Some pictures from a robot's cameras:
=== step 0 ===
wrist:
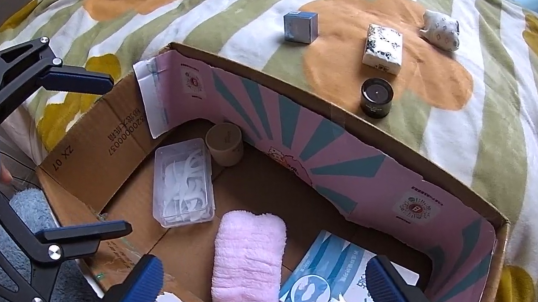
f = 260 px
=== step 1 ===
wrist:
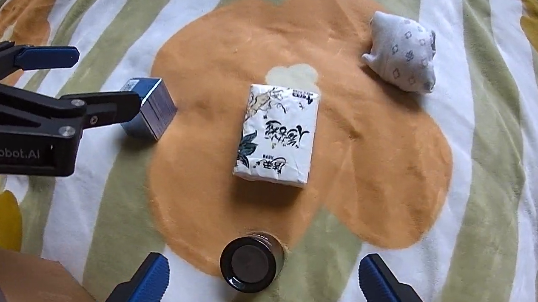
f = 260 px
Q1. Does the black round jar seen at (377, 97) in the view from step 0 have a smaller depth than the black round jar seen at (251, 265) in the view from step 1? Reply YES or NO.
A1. NO

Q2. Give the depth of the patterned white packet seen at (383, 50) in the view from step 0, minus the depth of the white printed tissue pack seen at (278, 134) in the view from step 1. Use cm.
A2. 7.6 centimeters

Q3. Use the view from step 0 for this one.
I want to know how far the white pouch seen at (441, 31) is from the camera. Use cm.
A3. 24.1 centimeters

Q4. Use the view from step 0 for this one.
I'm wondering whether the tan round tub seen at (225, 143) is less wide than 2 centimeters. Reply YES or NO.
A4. NO

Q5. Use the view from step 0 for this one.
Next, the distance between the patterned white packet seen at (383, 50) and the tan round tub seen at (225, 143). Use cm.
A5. 20.4 centimeters

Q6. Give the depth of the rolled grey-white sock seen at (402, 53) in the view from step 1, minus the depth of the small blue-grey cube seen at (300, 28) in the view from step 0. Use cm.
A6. -8.5 centimeters

